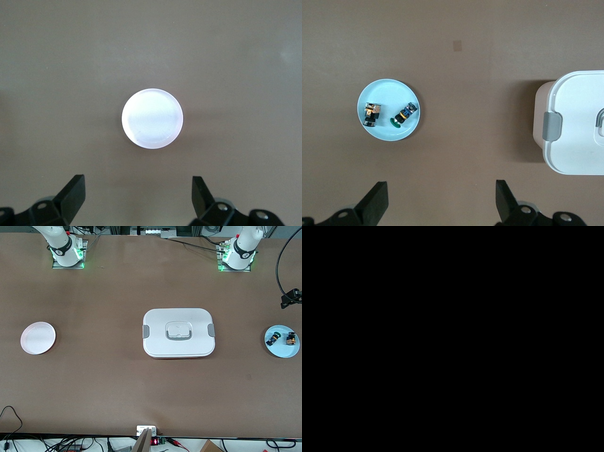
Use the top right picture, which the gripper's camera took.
finger-to-switch at (372, 114) gap: 424 mm
